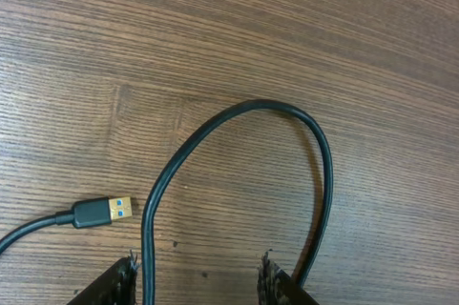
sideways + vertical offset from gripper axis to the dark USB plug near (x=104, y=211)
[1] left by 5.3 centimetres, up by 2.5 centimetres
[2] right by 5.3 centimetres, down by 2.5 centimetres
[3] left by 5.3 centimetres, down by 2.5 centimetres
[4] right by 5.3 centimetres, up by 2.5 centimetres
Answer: 3
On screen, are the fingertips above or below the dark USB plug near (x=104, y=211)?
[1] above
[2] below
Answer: 2
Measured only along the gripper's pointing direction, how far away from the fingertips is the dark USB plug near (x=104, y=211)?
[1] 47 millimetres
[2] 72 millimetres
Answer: 2
